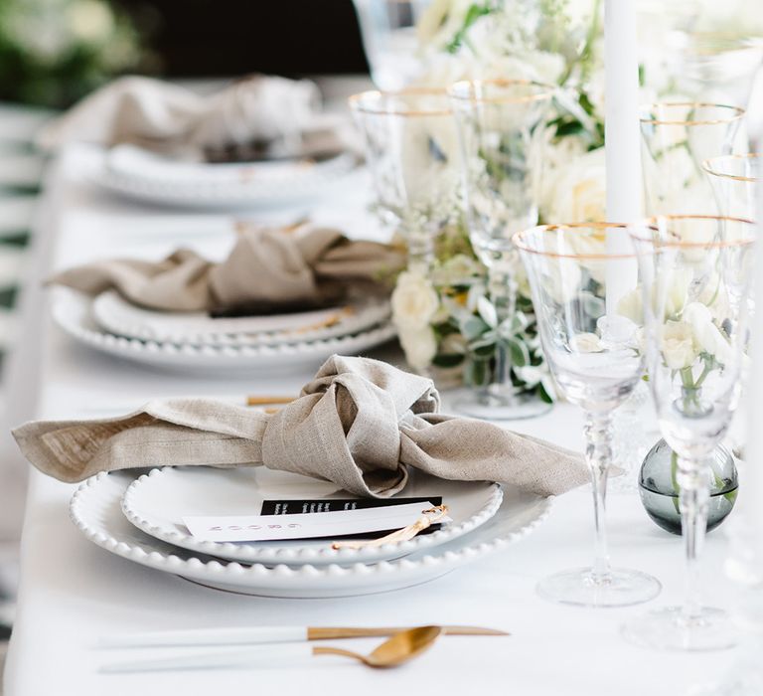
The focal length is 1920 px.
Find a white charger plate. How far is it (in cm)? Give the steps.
Position in the image: (300, 579)
Edge pixels: (77, 527), (531, 531)
Size in the image = sqrt((531 - 77)**2 + (531 - 527)**2) = 454 px
True size ~ 26.6 cm
Depth = focal length * true size / size in the image = 1920 * 26.6 / 454 = 112.5 cm
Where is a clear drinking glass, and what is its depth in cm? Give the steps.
Position in the image: (692, 383)
Edge pixels: (686, 648), (698, 216)
Size in the image = sqrt((698 - 686)**2 + (648 - 216)**2) = 432 px
True size ~ 23.3 cm
Depth = focal length * true size / size in the image = 1920 * 23.3 / 432 = 103.6 cm
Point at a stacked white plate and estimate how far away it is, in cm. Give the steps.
Position in the image: (288, 563)
Edge pixels: (74, 519), (538, 523)
Size in the image = sqrt((538 - 74)**2 + (523 - 519)**2) = 464 px
True size ~ 28.2 cm
Depth = focal length * true size / size in the image = 1920 * 28.2 / 464 = 116.7 cm
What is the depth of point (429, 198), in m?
1.52
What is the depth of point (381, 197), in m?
1.55
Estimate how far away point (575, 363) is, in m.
1.09
